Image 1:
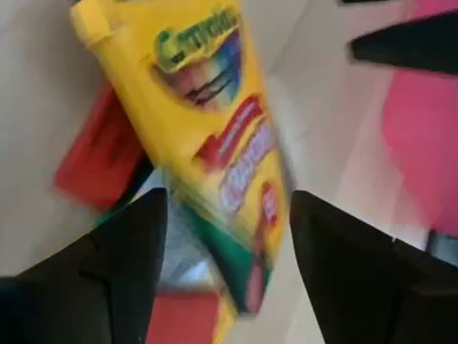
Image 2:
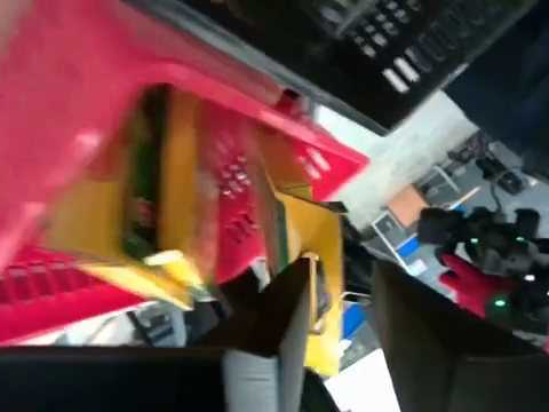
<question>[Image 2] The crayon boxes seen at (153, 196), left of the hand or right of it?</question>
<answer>left</answer>
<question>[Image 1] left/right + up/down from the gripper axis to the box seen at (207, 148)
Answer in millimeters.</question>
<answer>left by 6 millimetres and up by 15 millimetres</answer>
